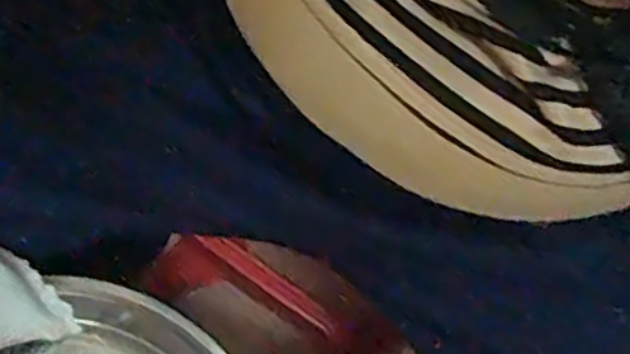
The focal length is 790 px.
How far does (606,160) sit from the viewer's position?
34.3 cm

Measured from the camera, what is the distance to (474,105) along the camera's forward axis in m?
0.328

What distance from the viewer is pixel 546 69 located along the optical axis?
31.8 centimetres

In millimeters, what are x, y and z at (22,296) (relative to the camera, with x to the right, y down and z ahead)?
(-140, 58, 368)

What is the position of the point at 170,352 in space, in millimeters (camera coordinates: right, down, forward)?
(-84, 102, 458)

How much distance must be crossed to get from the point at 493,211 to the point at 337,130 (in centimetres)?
7.9

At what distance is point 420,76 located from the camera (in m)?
0.327

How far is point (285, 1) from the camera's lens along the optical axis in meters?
0.332

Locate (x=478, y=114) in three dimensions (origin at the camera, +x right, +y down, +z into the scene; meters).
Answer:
(0.064, -0.025, 0.332)

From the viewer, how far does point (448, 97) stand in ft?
1.076

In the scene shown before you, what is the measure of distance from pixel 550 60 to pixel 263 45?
0.116 metres

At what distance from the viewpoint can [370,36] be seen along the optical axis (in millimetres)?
325

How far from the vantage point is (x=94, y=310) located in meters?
0.453

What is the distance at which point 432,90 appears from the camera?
32.7 centimetres
